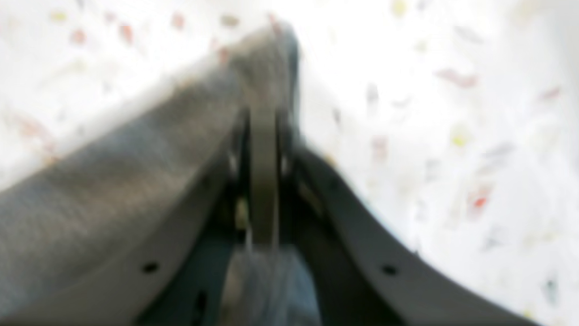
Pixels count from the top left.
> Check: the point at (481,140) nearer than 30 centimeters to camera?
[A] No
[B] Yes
B
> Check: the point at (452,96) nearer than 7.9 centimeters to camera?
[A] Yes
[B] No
B
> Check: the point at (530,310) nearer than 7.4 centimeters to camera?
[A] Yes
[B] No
B
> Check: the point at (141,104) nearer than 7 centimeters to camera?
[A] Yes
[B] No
B
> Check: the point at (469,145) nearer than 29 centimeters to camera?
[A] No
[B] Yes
B
